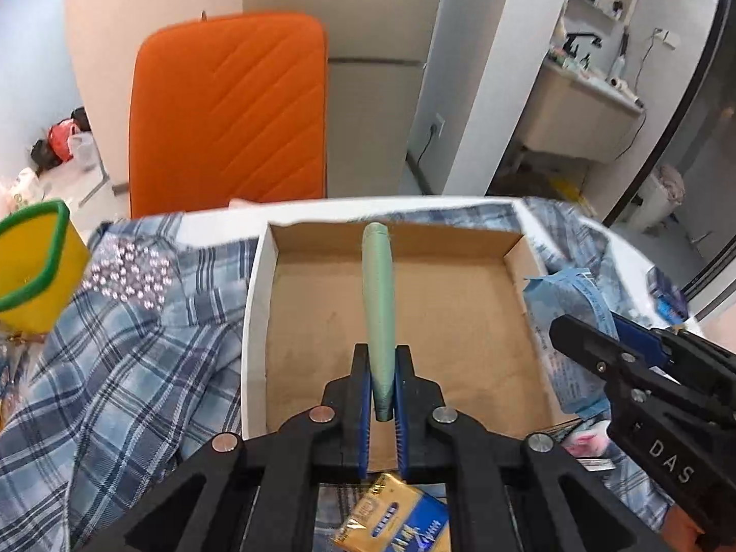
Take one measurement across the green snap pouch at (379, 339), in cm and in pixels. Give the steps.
True size ~ 7.2 cm
Opposite edges: (376, 222), (382, 421)
Size in the image = sqrt((382 - 376)**2 + (421 - 222)**2) = 199 px
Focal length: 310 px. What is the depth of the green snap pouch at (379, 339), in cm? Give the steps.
Depth = focal length * true size / size in the image = 310 * 7.2 / 199 = 11.2 cm
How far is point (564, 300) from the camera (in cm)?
14.0
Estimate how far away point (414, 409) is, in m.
0.082
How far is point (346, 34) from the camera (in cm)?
64.3
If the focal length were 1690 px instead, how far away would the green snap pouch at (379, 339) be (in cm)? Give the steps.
Depth = focal length * true size / size in the image = 1690 * 7.2 / 199 = 61.1 cm
